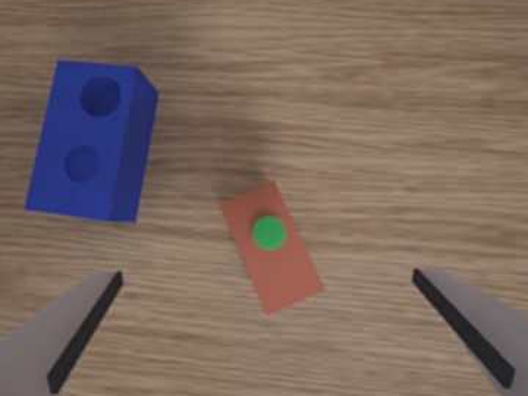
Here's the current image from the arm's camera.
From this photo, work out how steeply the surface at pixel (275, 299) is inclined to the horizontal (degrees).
0
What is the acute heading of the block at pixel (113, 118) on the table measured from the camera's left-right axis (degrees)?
83
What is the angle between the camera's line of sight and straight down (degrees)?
5
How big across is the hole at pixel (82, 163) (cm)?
2.8
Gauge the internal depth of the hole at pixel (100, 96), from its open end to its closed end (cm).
2.0
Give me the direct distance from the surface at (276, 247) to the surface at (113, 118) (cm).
15.2
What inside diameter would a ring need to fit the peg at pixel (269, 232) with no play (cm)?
2.0
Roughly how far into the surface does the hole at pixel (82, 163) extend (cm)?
0.7
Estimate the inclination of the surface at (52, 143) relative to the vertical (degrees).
90
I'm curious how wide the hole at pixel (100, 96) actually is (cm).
3.3
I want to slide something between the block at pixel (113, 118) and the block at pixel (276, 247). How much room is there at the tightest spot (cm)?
7.9
